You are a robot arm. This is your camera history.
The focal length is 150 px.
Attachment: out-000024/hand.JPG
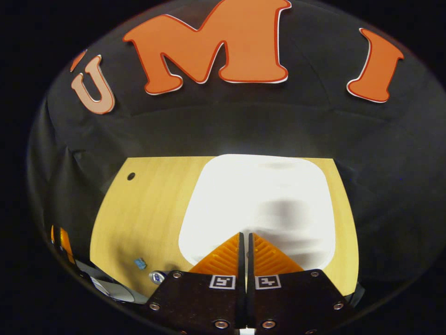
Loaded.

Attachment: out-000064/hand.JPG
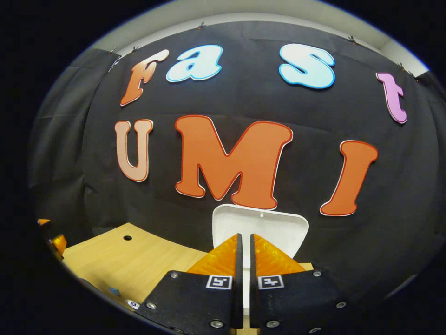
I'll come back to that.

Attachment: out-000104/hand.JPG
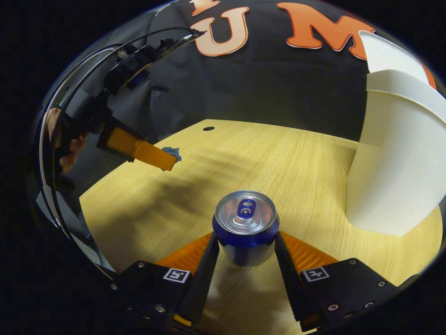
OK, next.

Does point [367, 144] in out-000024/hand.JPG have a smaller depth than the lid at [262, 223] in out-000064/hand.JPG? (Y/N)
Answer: N
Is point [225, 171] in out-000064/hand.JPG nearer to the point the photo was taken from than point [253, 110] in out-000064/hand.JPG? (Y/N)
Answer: N
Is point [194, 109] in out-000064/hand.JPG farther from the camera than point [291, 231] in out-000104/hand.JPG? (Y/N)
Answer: Y
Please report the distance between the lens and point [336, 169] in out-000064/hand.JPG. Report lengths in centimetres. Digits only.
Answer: 33.0
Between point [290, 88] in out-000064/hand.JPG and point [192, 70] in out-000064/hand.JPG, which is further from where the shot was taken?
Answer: point [192, 70] in out-000064/hand.JPG
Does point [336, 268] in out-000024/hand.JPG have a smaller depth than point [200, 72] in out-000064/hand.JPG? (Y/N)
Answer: Y
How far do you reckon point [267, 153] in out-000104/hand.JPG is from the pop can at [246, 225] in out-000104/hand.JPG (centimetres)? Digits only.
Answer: 31.3
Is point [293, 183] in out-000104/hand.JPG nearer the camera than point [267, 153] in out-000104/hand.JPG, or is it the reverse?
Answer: point [293, 183] in out-000104/hand.JPG
